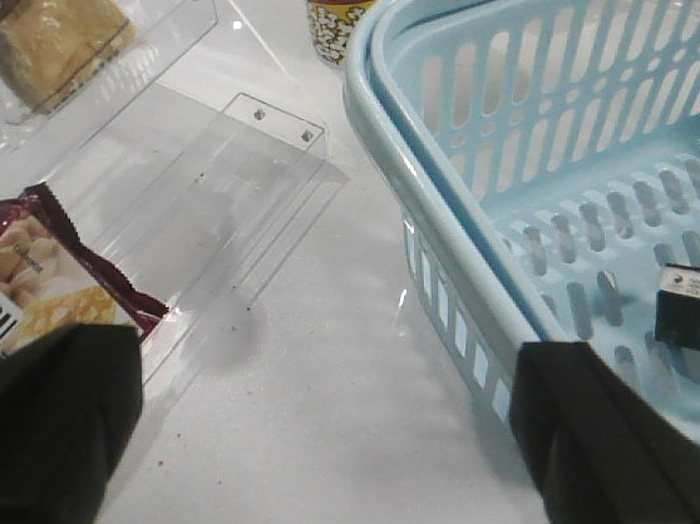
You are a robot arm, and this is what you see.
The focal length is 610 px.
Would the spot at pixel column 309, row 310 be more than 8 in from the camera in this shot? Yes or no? yes
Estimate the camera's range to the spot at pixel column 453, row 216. 20.9 cm
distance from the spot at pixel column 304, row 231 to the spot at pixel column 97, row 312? 15.1 cm
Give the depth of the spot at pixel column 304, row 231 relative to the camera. 43.2 cm
